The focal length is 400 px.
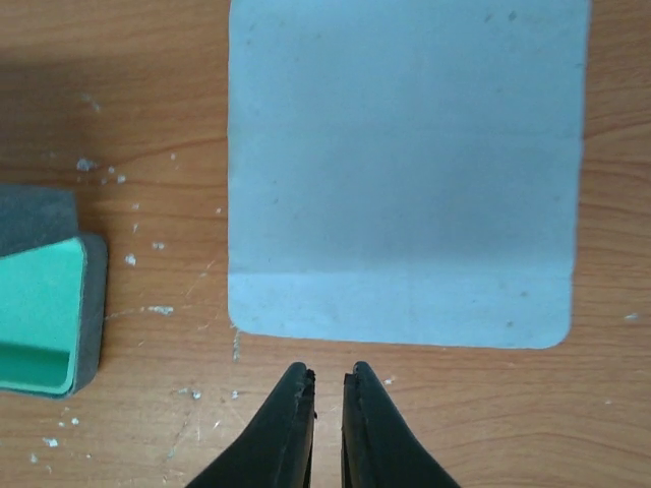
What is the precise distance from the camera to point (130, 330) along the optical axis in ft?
0.553

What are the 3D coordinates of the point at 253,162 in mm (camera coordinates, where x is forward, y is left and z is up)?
(159, 28, 32)

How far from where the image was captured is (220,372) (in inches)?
6.57

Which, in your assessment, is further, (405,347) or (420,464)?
(405,347)

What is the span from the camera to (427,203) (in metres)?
0.155

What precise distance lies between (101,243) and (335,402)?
0.116m

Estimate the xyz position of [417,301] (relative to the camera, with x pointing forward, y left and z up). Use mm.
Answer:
(158, -37, -24)

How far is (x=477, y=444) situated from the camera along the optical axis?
161 millimetres

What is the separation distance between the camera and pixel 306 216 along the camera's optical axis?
0.159 meters

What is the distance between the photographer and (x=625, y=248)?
0.495 ft

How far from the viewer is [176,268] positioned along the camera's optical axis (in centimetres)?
16.5

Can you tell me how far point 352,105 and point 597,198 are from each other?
0.329 ft

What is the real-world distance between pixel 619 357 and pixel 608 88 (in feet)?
0.339

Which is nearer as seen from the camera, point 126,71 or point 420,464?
point 420,464

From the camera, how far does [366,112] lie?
15.4 cm

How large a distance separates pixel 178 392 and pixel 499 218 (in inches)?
5.93

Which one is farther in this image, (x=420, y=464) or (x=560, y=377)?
(x=560, y=377)

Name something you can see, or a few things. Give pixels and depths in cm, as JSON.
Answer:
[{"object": "blue cloth", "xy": [407, 173], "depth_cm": 15.5}]
